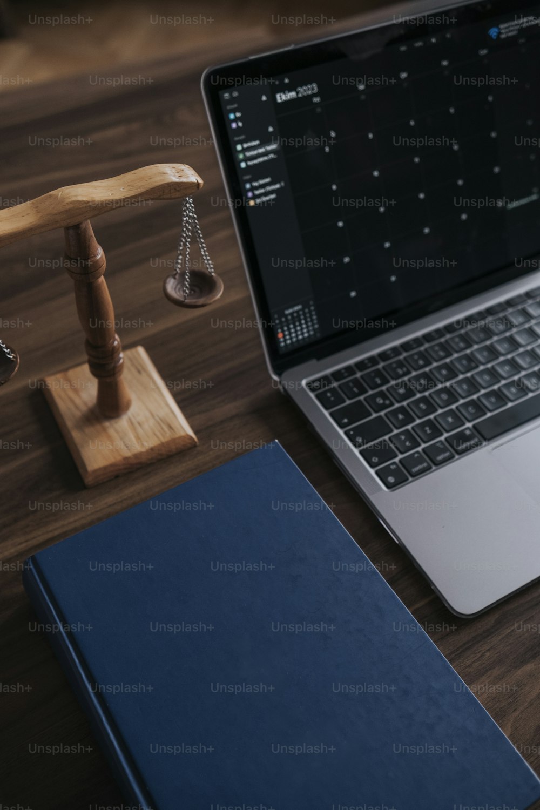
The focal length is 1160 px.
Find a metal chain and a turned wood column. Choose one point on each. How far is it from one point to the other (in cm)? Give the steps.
Metal chain: at (186, 244), depth ≈ 79.0 cm
Turned wood column: at (96, 318), depth ≈ 76.9 cm
Gap across the image ≈ 7.8 cm
Depth gap = 79.0 - 76.9 = 2.1 cm
Straight-line distance = √(gap across the image² + depth gap²) = √(7.8² + 2.1²) = 8.1 cm
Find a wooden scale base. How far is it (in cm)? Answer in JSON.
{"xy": [123, 432], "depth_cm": 84.1}
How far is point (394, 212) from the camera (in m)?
0.870
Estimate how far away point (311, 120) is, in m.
0.819
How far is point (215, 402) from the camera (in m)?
0.882
